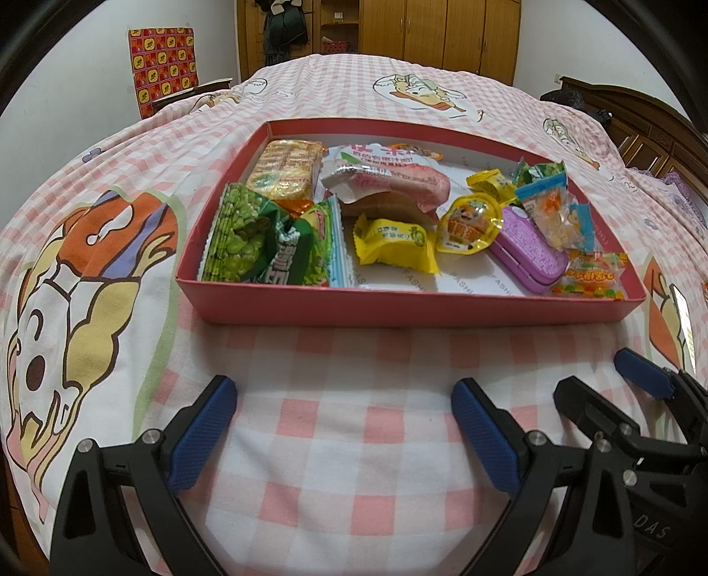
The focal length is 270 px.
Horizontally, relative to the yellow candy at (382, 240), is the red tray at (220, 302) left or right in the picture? left
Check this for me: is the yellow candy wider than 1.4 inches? no
